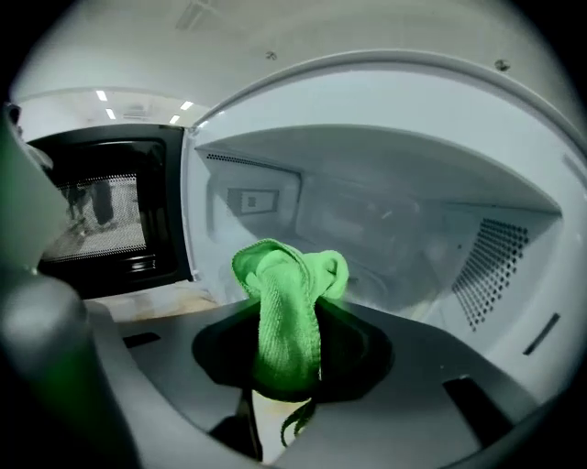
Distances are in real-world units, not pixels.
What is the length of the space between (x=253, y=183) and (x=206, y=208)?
0.104 m

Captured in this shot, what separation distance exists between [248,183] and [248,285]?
199 mm

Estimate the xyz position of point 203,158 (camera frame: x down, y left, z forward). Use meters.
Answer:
(-0.096, 0.121, 0.151)

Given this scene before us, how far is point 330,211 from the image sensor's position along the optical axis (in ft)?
1.092

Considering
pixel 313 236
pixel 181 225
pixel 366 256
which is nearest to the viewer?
pixel 181 225

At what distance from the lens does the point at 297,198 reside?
1.179 feet

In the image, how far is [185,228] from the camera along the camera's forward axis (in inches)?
6.78

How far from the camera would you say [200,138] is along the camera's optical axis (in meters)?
0.125

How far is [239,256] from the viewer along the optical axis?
0.111 meters

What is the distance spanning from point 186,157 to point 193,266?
168mm

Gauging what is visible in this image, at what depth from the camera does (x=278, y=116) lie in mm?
68

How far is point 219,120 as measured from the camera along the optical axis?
0.334 feet

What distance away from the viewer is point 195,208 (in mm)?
172

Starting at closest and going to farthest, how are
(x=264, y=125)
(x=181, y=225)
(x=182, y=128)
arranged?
(x=264, y=125) < (x=182, y=128) < (x=181, y=225)

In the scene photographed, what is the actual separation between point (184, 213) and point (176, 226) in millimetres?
23

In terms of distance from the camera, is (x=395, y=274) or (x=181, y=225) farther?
(x=395, y=274)

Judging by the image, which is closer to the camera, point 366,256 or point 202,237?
point 202,237

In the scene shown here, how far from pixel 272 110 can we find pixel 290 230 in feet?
1.064

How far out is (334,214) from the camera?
329 mm

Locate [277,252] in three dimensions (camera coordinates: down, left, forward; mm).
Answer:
(16, 14, 107)

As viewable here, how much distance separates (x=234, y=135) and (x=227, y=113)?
2.9 cm

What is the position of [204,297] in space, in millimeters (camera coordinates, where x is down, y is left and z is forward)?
(105, 145, 186)

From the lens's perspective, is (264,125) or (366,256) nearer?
(264,125)
